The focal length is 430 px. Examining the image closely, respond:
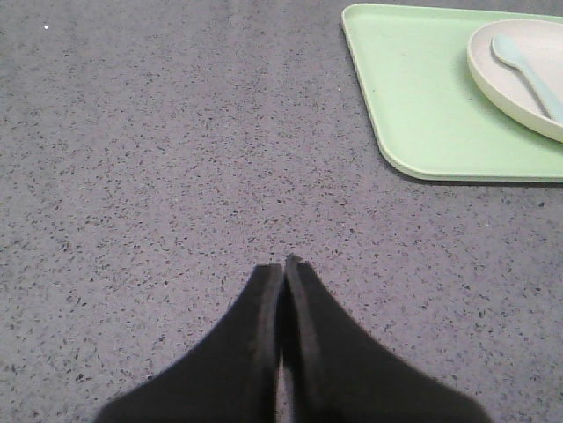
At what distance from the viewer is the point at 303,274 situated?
0.360 feet

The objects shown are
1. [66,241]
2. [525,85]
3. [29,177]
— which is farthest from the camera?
[525,85]

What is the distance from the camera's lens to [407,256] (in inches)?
10.90

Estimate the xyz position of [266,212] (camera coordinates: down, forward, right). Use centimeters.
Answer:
(1.4, 28.9, -1.1)

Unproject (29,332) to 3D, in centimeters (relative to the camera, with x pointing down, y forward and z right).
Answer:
(7.2, 22.3, -13.0)

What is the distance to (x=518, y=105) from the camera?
0.347m

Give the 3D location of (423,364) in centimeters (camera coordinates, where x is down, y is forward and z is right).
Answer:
(9.2, 23.1, 7.5)

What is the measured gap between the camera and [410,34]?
1.548 feet

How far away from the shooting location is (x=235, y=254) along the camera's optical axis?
264 mm

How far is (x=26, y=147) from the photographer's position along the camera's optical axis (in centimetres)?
31.0

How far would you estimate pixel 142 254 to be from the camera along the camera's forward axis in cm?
25.8

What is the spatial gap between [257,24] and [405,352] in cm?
36.0

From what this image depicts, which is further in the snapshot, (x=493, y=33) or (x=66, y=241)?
(x=493, y=33)

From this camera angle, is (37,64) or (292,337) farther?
(37,64)

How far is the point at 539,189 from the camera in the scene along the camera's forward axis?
0.330m

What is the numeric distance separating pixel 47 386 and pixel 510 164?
0.340 m

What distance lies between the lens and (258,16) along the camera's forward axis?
1.553ft

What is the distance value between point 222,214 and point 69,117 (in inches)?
6.01

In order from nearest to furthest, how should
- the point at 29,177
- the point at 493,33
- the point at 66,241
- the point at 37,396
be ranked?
the point at 37,396 < the point at 66,241 < the point at 29,177 < the point at 493,33

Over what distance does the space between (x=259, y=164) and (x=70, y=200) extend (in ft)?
0.423

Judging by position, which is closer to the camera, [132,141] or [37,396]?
[37,396]

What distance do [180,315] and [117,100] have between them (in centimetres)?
20.1

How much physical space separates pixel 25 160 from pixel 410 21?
1.352 feet
